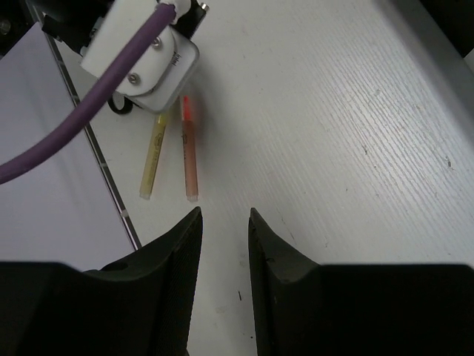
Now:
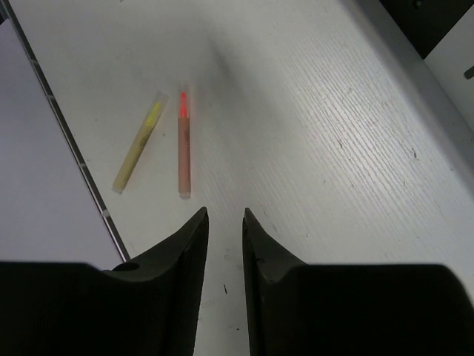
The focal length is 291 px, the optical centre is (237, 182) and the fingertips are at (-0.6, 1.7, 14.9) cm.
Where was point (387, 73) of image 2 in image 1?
[420, 73]
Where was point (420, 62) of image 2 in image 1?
[459, 61]
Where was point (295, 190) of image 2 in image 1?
[315, 197]
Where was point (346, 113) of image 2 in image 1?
[373, 116]
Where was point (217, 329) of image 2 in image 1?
[230, 336]
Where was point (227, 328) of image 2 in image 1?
[241, 335]
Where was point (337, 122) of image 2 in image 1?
[362, 127]
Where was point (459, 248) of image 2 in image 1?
out of view
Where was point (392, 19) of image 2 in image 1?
[428, 14]
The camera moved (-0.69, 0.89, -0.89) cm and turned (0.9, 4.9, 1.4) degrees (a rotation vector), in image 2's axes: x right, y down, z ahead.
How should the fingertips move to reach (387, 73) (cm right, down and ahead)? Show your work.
Same point in image 1: (420, 73)
Lens distortion: small
With the camera's turn undone = (420, 73) rotated by (-0.9, -4.9, -1.4) degrees = (384, 79)
Shift in y = 79 − 73 = 6 px, too small to triangulate
Estimated depth ≈ 25.3 cm
Right of the camera ≈ 13.2 cm
Down from the camera ≈ -9.6 cm
From the fingertips = (right, down, depth) − fingertips = (13.2, -9.6, 25.3) − (-0.6, 1.7, 14.9) = (13.8, -11.3, 10.4) cm
If I closed now, would that point be between the fingertips? no
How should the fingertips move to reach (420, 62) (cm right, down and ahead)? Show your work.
Same point in image 1: (459, 61)
Lens distortion: small
With the camera's turn undone = (459, 61) rotated by (-0.9, -4.9, -1.4) degrees = (418, 68)
Shift in y = 68 − 62 = 6 px, too small to triangulate
Estimated depth ≈ 24.7 cm
Right of the camera ≈ 15.8 cm
Down from the camera ≈ -10.3 cm
From the fingertips = (right, down, depth) − fingertips = (15.8, -10.3, 24.7) − (-0.6, 1.7, 14.9) = (16.4, -12.0, 9.8) cm
If I closed now, would that point be between the fingertips? no
